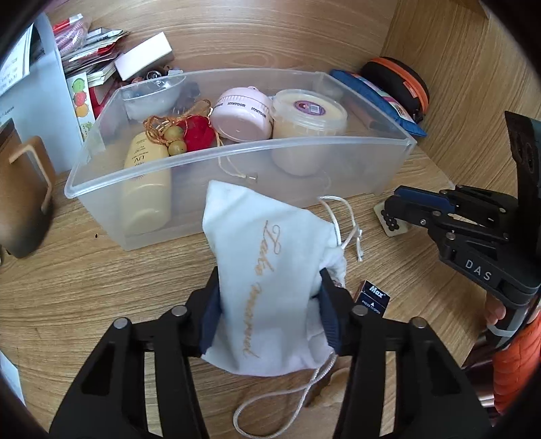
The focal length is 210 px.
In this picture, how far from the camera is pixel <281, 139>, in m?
Estimated at 0.105 meters.

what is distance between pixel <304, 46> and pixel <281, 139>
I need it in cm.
Just about 33.7 centimeters.

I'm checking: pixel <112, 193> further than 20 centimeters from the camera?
Nope

